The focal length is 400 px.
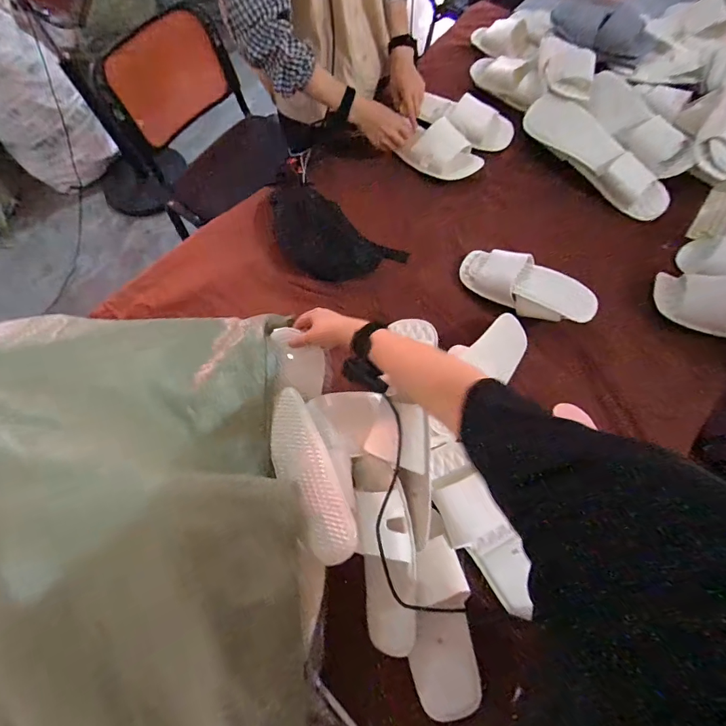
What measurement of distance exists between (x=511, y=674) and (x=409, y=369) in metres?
0.465

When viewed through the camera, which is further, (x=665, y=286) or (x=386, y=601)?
(x=665, y=286)

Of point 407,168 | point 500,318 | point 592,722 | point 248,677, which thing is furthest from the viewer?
point 407,168

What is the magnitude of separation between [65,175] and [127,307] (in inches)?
60.24

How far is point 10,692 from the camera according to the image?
15.26 inches

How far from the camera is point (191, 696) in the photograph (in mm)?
442

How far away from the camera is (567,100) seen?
93.7 cm

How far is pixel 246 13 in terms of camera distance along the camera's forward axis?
28.48 inches

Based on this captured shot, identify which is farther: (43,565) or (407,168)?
(407,168)

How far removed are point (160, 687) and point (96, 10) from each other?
2422 millimetres

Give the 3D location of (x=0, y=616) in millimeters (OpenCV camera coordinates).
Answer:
(-348, 243, 388)

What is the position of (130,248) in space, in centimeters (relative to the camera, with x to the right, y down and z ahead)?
(-105.9, -52.1, 184.5)

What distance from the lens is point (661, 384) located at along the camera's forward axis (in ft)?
2.474

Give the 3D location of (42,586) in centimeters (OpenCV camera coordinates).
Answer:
(-32.1, 22.5, 40.7)

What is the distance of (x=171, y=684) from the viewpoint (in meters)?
0.437

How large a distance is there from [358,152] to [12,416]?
2.720 feet

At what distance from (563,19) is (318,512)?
1.207 meters

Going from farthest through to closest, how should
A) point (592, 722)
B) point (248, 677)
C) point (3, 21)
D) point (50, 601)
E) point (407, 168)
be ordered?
point (3, 21)
point (407, 168)
point (592, 722)
point (248, 677)
point (50, 601)

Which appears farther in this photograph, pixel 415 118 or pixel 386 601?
pixel 415 118

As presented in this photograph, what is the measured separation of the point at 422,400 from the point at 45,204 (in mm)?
2205

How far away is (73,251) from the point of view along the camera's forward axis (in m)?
1.777

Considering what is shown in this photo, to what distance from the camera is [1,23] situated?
5.306 feet

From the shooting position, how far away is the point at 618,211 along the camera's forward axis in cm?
85.7
